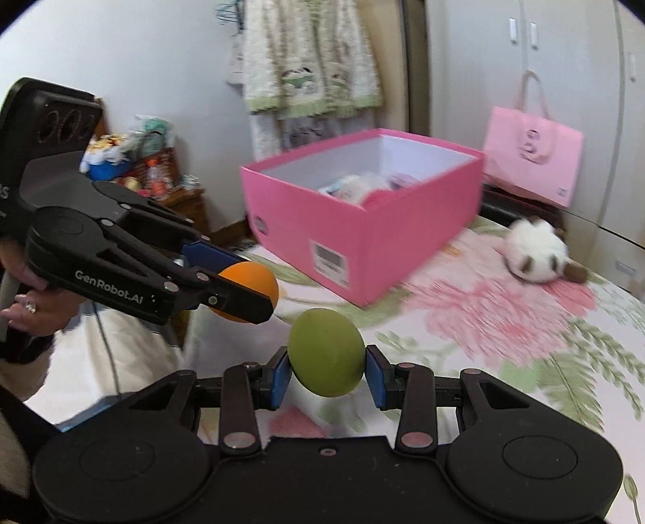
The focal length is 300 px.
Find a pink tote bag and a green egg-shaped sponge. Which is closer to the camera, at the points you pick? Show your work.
Pink tote bag: pixel (534, 155), depth ~ 67.5 cm
Green egg-shaped sponge: pixel (325, 348), depth ~ 12.4 cm
Depths: 12.4 < 67.5
Answer: green egg-shaped sponge
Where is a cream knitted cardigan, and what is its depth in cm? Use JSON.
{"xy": [307, 55], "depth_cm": 82.9}
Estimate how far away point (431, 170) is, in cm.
44.6
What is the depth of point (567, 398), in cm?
18.5
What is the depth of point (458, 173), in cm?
31.1
